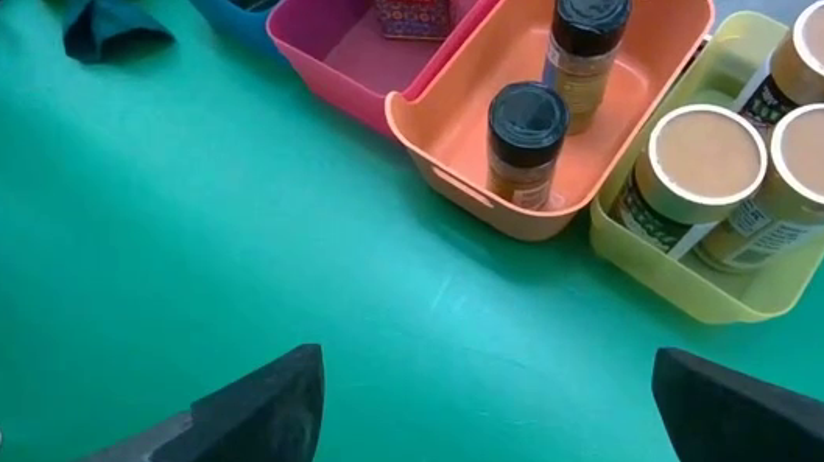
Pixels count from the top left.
1. Width across the tan-lidded spice jar near x=700, y=167, please. (in centimetres) Digits only.
5
2. What width must the gripper clear to close on the lid near x=527, y=111 (centimetres)? Digits only.
4
3. How far does the orange bin near x=436, y=122 sit from the yellow bin near x=725, y=299 (centimetres)? Digits only.
23
